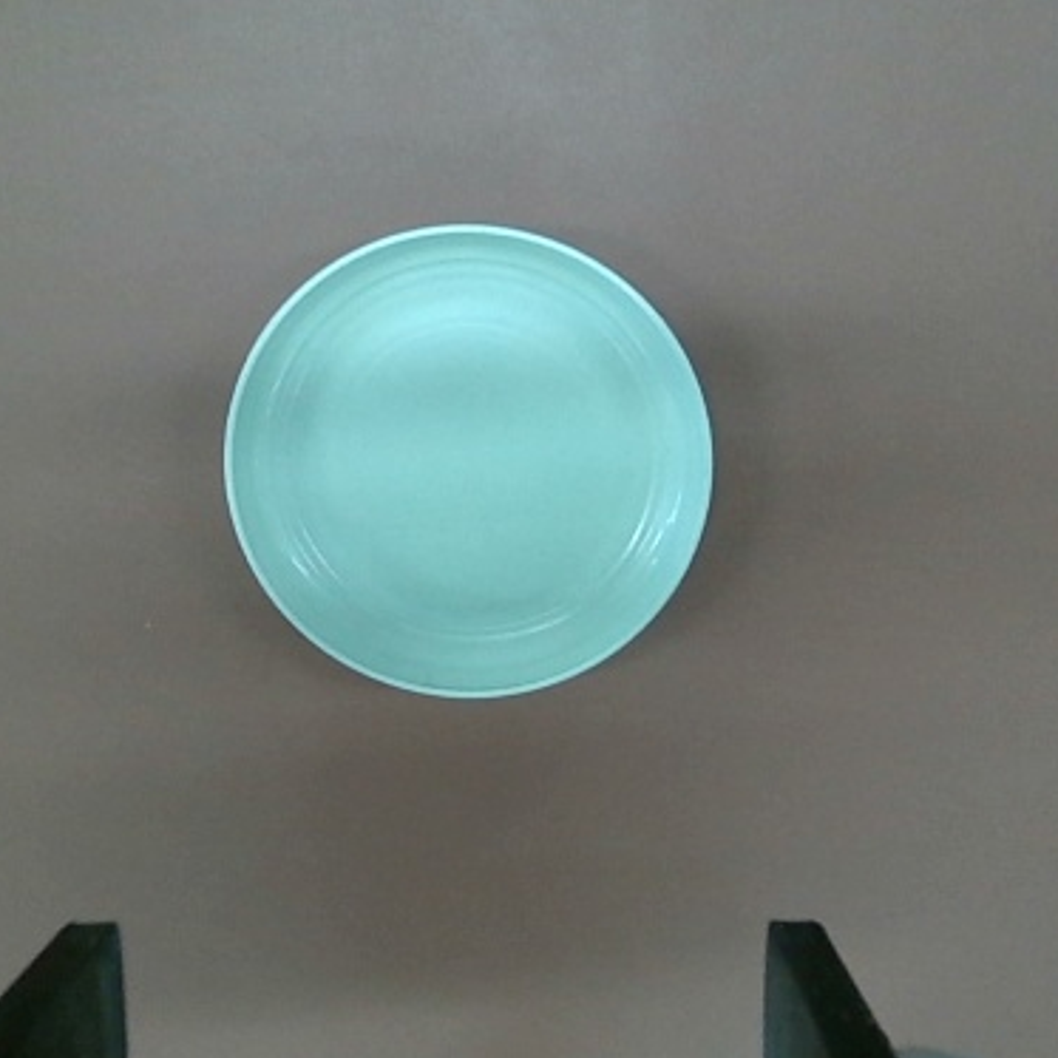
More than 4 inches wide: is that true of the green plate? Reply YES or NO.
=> YES
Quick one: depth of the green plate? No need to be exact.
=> roughly 18 inches
